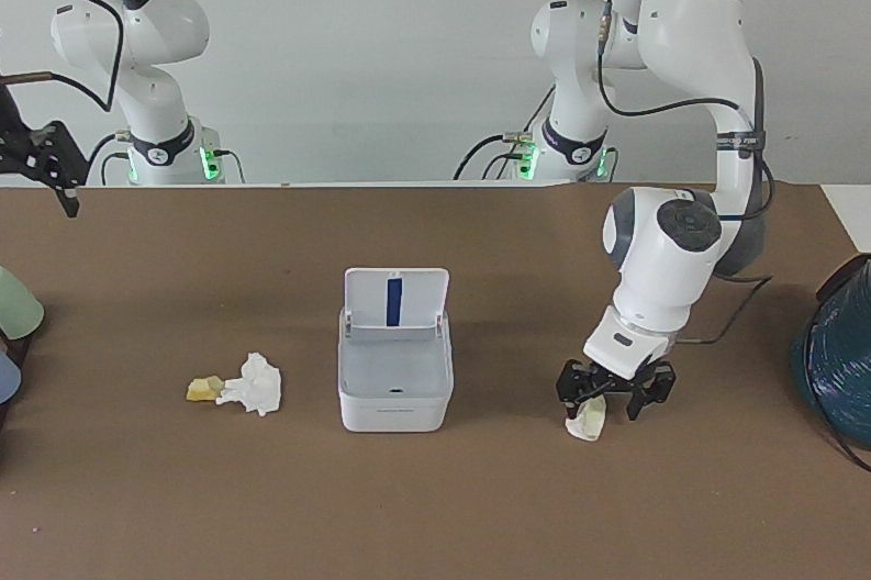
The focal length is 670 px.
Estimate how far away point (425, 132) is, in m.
1.95
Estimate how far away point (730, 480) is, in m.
0.92
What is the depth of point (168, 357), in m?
1.02
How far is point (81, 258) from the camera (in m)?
1.13
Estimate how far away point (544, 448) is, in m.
0.95
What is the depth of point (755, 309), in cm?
109.2
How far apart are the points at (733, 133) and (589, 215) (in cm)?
41.7
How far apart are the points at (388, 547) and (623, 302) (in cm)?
42.2
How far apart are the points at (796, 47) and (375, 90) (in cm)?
111.4
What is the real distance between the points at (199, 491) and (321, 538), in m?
0.18
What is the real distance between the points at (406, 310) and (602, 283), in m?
0.38
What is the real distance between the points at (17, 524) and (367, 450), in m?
0.46
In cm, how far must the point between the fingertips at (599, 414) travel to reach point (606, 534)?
16.6
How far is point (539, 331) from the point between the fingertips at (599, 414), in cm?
16.8
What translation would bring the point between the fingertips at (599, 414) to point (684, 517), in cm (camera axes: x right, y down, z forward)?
9.0, 12.6, -7.0
